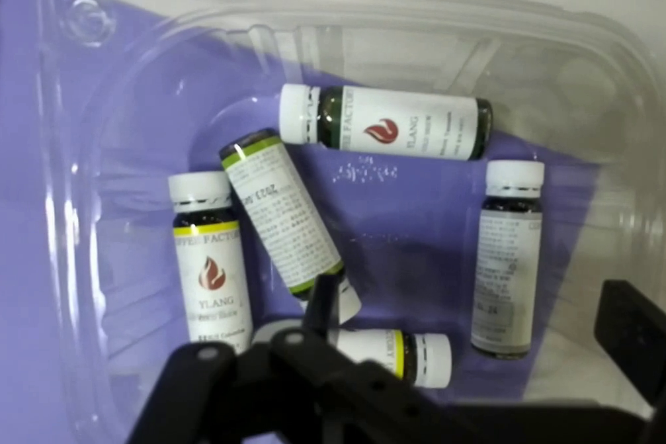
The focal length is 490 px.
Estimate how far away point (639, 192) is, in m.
0.22
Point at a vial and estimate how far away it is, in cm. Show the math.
Pixel: (352, 118)
Opposite edges: (279, 111), (490, 131)
Size in the image = sqrt((490 - 279)**2 + (131 - 111)**2) = 212 px
Actual size ~ 8.0 cm
Distance from the camera = focal length * actual size / size in the image = 490 * 8.0 / 212 = 18.5 cm
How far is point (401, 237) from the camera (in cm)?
20.7
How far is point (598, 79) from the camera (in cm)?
20.7
